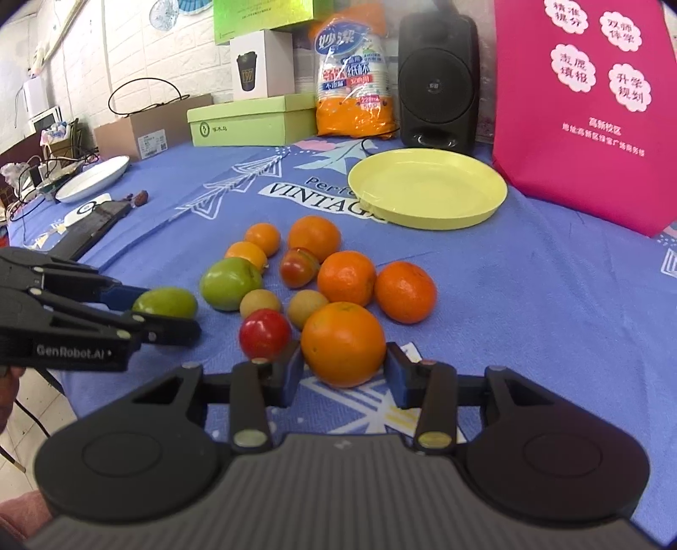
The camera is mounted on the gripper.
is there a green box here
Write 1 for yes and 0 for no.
1
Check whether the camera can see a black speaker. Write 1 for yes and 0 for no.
1
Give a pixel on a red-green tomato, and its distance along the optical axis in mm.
<298, 266>, 227mm
